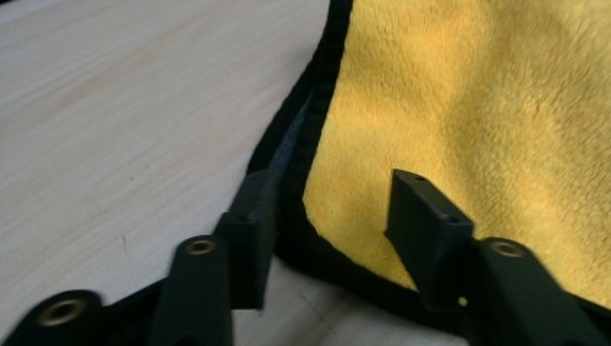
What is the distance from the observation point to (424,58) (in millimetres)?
146

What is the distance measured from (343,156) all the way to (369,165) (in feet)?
0.04

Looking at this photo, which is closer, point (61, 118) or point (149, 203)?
point (149, 203)

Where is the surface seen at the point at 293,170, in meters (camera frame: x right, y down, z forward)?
(-0.005, -0.001, 0.118)

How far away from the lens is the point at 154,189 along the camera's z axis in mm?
140

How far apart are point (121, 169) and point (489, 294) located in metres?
0.15

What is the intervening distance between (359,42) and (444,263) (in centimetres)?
10.4

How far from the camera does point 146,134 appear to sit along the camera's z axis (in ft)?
0.51

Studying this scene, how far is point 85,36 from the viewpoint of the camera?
0.20 m

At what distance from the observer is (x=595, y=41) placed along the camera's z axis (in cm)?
13.0

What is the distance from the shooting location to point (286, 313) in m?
0.11

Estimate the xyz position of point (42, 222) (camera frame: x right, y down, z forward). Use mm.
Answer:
(-112, 21, 132)

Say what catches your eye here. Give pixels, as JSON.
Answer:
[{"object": "cloth", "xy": [463, 108]}]

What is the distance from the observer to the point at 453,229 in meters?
0.07

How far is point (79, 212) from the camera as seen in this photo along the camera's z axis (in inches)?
5.27

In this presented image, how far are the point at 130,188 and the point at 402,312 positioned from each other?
124 mm

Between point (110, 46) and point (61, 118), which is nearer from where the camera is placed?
point (61, 118)
